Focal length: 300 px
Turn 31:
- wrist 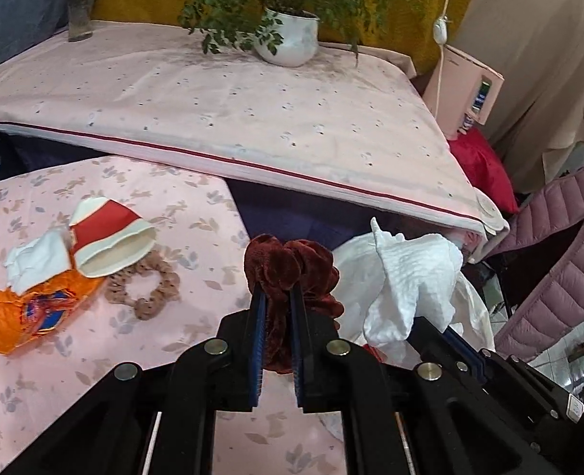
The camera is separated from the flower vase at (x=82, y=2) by 55.7 centimetres.
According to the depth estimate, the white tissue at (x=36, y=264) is 21.3 centimetres from the camera.
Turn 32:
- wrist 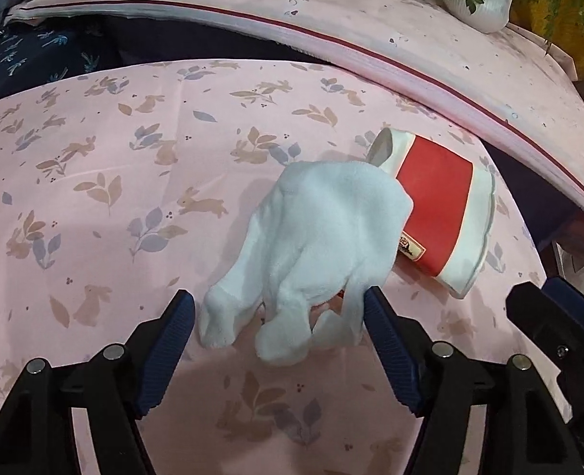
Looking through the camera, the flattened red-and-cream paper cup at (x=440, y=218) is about 14.3 centimetres away.
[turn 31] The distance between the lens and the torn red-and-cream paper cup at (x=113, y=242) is 23.7 centimetres.
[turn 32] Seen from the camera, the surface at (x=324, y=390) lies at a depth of 12.3 centimetres.
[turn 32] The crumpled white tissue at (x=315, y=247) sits 12.2 centimetres from the camera.
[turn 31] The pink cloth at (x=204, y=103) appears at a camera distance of 45.1 centimetres.
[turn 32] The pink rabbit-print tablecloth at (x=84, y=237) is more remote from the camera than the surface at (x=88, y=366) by 7.4 centimetres.
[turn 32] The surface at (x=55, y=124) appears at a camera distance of 17.2 centimetres.
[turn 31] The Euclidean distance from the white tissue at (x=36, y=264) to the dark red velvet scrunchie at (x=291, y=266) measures 26.6 centimetres.
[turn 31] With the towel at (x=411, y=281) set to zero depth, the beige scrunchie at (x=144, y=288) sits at 11.6 centimetres.
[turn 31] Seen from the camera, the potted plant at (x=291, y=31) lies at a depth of 54.9 centimetres.
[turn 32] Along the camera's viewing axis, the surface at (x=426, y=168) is 14.8 centimetres out.
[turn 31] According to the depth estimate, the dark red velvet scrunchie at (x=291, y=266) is 13.4 centimetres from the camera.
